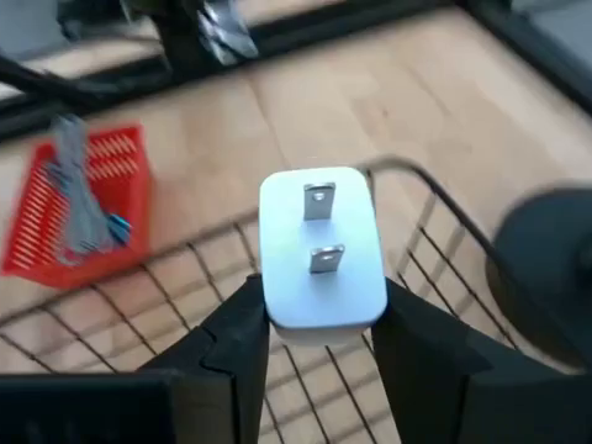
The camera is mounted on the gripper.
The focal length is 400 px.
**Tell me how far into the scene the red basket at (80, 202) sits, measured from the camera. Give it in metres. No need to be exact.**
around 0.32 metres

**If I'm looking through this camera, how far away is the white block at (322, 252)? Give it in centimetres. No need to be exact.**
around 8 centimetres

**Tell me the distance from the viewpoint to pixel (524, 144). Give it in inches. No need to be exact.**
around 16 inches

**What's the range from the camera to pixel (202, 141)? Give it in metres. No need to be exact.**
around 0.44 metres

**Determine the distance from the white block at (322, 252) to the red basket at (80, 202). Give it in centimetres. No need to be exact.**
around 30 centimetres

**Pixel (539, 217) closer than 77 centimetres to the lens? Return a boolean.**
true

